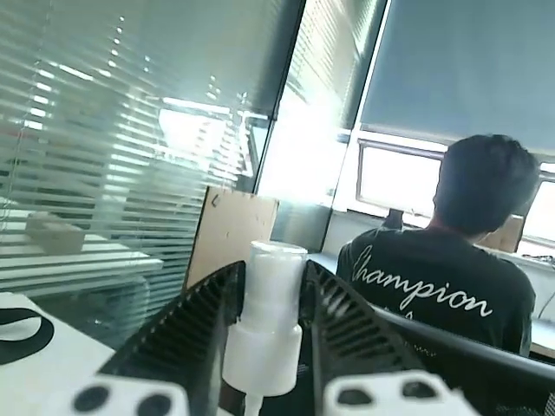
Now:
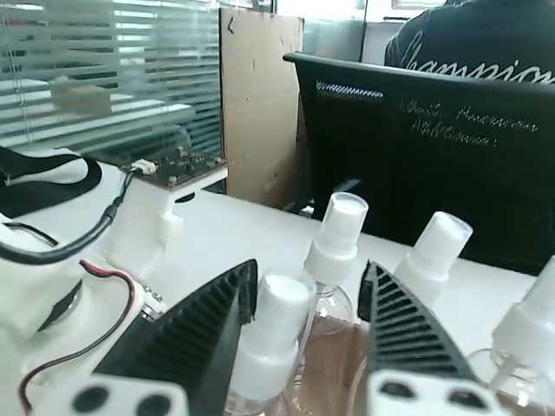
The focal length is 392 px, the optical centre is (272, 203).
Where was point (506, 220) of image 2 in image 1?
out of view
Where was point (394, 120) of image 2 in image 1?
hidden
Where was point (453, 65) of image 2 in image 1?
[397, 277]
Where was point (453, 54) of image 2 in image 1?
[397, 268]
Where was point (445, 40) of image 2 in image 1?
[392, 255]
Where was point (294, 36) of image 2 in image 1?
[268, 215]
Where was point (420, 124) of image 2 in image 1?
hidden
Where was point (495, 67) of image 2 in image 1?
[431, 285]
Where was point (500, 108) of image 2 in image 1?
[427, 344]
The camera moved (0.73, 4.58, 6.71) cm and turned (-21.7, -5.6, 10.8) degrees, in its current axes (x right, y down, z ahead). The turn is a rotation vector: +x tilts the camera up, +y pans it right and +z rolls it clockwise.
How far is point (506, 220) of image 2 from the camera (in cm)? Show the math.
Match in image 1: out of view, so can't triangulate
Depth by eye: about 52.8 cm
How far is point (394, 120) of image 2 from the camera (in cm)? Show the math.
Match in image 1: hidden, so can't triangulate
Depth by eye: about 51.5 cm
